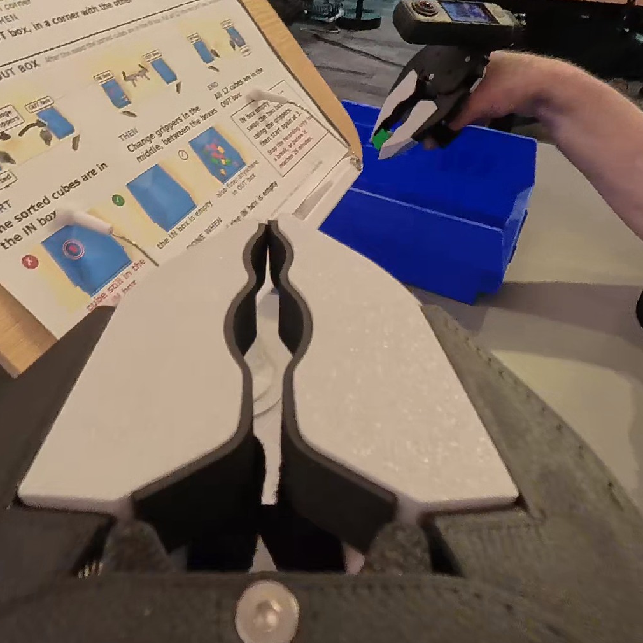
Range to the surface at [22, 556]? 5.7 cm
In terms of depth, which comes first from the camera: the surface at [79, 66] or the surface at [127, 631]? the surface at [127, 631]
Could you check which is nearer to the camera, the surface at [135, 32] or the surface at [77, 98]? the surface at [77, 98]
i need the depth for the surface at [192, 447] 7.0 cm
how far is it the surface at [135, 32] to the surface at [22, 556] 30.6 cm
Along the viewing direction, how far away is the surface at [495, 232]? 46.0 cm
Report the point-to-point distance between the surface at [77, 98] and the surface at [495, 232]. 35.4 cm
